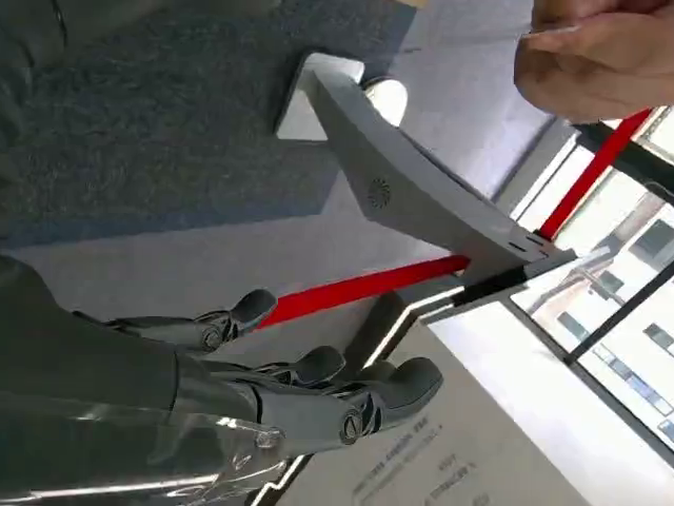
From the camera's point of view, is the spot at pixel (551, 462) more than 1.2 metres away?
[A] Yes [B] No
A
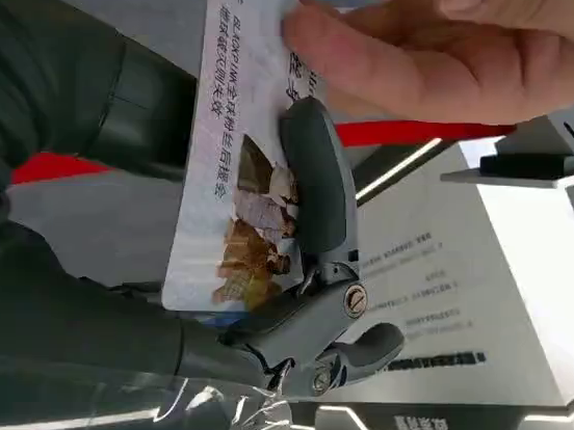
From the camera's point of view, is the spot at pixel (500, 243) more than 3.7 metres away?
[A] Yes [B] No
B
